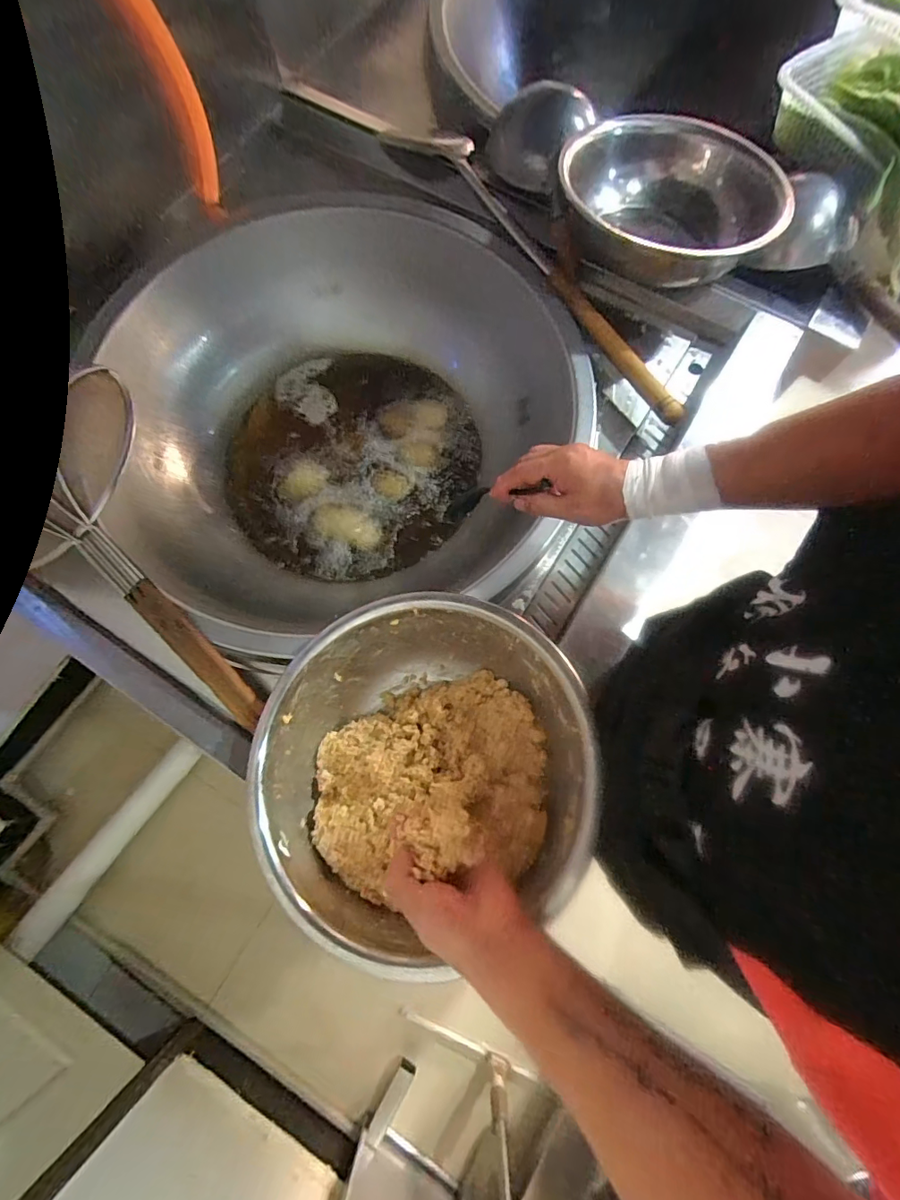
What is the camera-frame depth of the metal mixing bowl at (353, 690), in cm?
57.0
